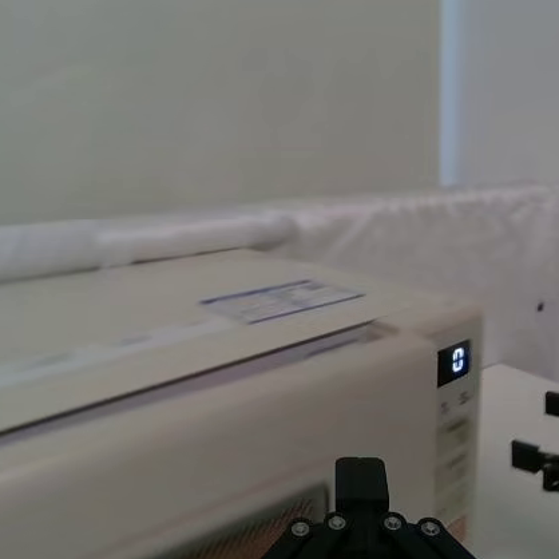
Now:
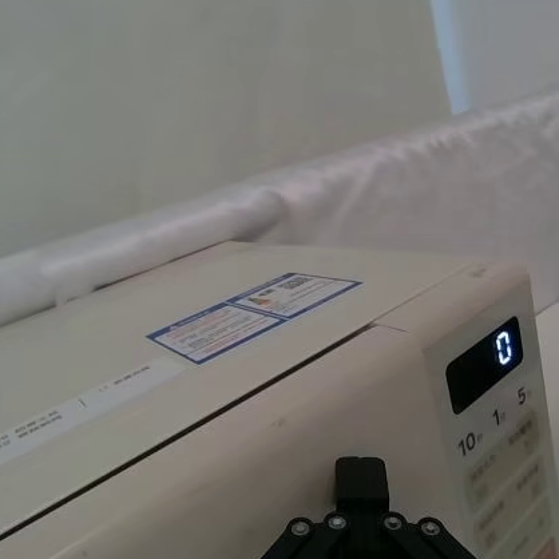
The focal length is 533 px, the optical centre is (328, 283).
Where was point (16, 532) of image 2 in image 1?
[154, 388]
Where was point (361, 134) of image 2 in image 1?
[362, 184]
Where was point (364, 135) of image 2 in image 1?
[364, 185]
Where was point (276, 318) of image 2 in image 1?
[302, 306]
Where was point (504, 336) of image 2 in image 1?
[460, 351]
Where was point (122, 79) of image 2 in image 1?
[180, 95]
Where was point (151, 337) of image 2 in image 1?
[203, 303]
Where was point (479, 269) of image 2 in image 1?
[450, 302]
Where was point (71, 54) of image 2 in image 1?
[145, 66]
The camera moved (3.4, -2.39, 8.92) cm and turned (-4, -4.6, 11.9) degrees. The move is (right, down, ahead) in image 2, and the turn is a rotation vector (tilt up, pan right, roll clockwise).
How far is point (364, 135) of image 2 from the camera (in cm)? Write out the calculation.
In image 1: (364, 185)
Lens distortion: small
Without the rotation = (364, 185) rotated by (4, 4.6, -11.9) degrees = (382, 135)
Shift in x = 382 - 364 = 18 px
Pixels from centre = 382 - 328 = 54 px
Depth = (focal length × move right - pixels from centre × move ahead) / shift = (533 × 3.4 - 54 × 8.92) / 18 = (1812.2 - 481.68) / 18 = 1330.52 / 18 = 73.9 cm
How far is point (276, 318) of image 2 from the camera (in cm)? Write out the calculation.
In image 1: (302, 306)
Lens distortion: small
Without the rotation = (302, 306) rotated by (4, 4.6, -11.9) degrees = (346, 269)
Shift in x = 346 - 276 = 70 px
Pixels from centre = 346 - 328 = 18 px
Depth = (focal length × move right - pixels from centre × move ahead) / shift = (533 × 3.4 - 18 × 8.92) / 70 = (1812.2 - 160.56) / 70 = 1651.64 / 70 = 23.6 cm
